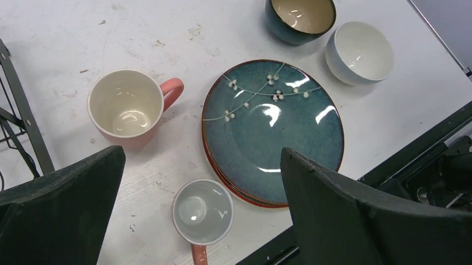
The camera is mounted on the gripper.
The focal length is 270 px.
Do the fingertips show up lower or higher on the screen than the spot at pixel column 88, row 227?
In the image, the fingertips appear higher than the spot at pixel column 88, row 227.

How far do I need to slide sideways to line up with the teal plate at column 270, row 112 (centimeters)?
From here, 9.3 cm right.

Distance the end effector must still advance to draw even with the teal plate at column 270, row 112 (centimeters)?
18.3 cm ahead.

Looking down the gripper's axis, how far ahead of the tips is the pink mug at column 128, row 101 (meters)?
Around 0.159 m forward.

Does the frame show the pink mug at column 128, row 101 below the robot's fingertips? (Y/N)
N.

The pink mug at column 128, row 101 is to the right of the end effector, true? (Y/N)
N.

